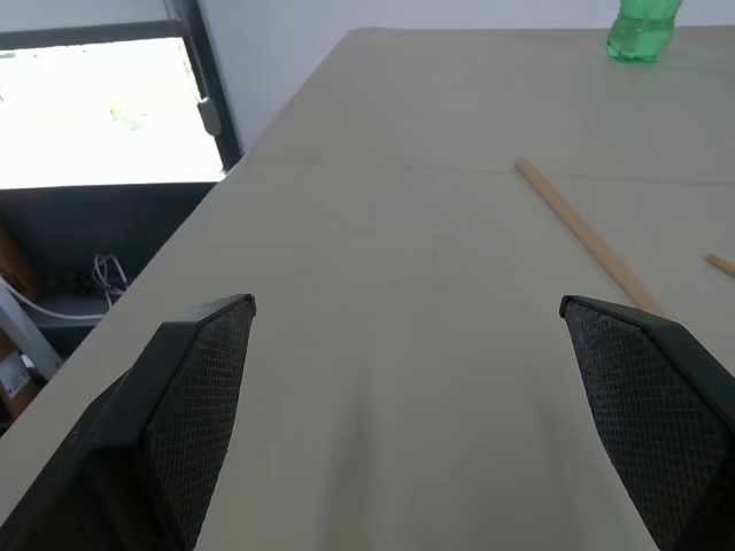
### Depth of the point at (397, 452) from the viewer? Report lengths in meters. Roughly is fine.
0.17 m

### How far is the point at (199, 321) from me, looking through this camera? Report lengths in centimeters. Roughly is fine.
8 cm

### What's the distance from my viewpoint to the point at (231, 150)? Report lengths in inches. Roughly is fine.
40 in

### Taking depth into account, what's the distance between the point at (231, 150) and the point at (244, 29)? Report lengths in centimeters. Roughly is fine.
25 cm

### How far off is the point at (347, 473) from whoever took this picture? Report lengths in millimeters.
167 mm

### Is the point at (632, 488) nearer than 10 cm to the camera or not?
Yes

